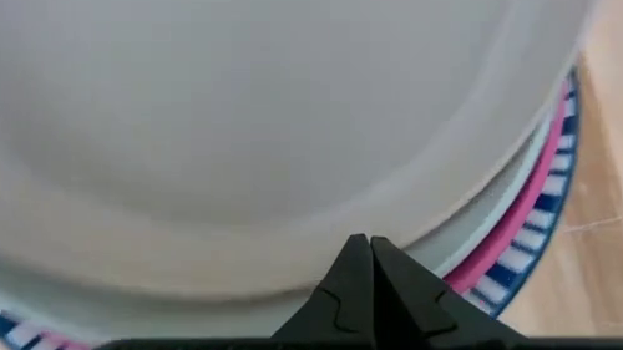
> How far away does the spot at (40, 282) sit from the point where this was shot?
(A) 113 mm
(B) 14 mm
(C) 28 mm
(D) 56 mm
(A)
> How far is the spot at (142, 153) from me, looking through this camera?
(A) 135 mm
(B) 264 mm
(A)
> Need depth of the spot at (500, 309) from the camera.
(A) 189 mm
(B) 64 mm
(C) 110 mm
(C)
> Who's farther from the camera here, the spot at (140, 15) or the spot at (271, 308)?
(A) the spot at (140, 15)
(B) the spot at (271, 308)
(A)
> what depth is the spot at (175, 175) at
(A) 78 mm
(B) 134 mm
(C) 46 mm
(B)
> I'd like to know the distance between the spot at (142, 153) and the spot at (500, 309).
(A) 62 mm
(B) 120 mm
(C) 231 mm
(B)
